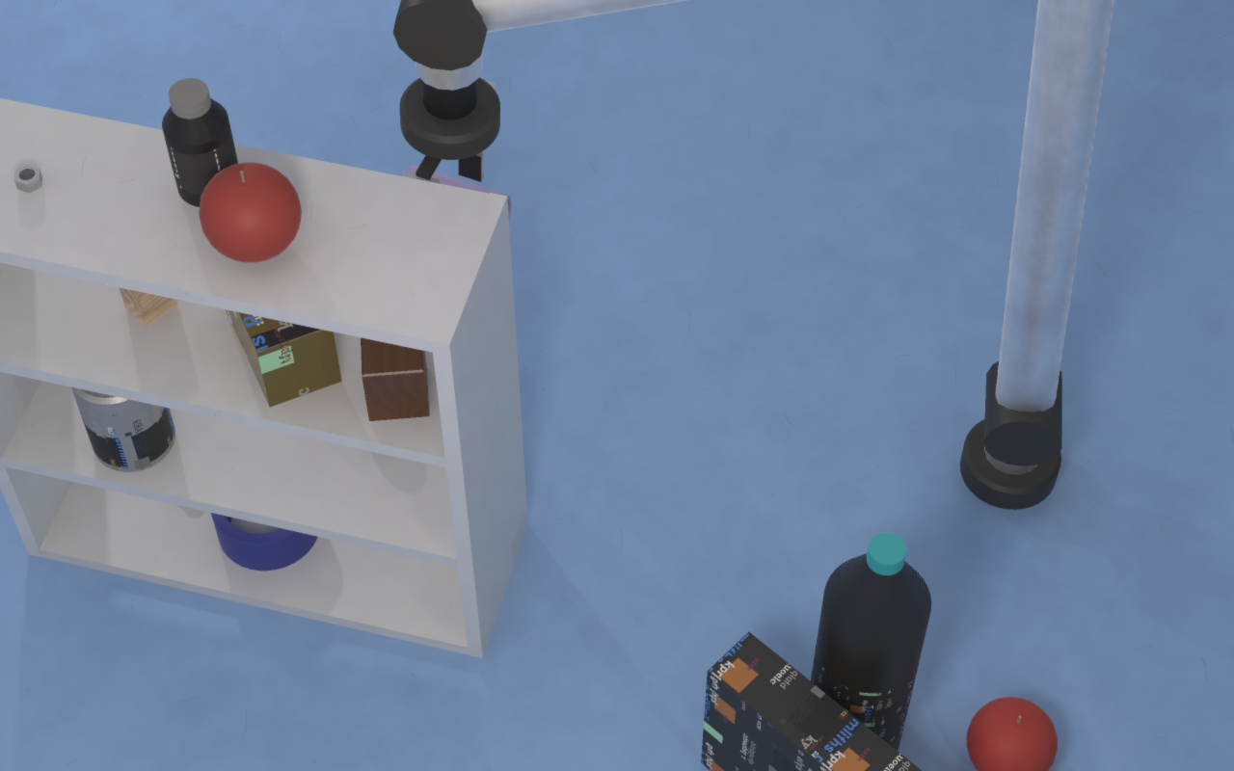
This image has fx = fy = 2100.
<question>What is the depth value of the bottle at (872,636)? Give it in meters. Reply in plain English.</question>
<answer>Its depth is about 1.68 meters.</answer>
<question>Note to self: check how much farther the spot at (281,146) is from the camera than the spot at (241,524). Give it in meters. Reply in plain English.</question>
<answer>Just about 0.32 meters.</answer>
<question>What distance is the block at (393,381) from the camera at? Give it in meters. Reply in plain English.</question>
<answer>The depth is 1.67 meters.</answer>
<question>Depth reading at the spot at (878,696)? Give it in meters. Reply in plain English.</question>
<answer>It's about 1.75 meters away.</answer>
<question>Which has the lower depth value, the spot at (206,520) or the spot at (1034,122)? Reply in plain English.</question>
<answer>The spot at (1034,122).</answer>
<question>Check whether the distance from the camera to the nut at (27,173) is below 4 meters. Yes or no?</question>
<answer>yes</answer>
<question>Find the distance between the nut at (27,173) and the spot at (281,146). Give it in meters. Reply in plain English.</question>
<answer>About 0.68 meters.</answer>
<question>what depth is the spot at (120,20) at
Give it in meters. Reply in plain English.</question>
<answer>2.45 meters, roughly.</answer>
